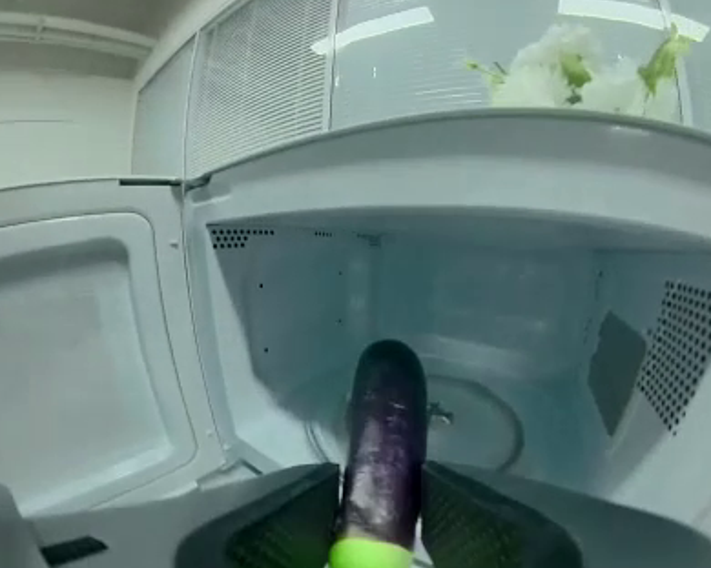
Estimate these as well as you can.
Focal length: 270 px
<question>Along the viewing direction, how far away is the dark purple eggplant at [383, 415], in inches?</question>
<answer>4.5 in</answer>
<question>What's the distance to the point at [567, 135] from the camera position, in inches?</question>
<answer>2.7 in</answer>
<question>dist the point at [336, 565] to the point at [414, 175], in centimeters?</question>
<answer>15.4 cm</answer>
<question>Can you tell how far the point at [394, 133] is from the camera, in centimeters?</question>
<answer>10.0 cm</answer>
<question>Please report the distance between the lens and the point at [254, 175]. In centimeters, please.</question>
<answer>14.8 cm</answer>
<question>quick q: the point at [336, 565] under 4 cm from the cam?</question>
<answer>no</answer>
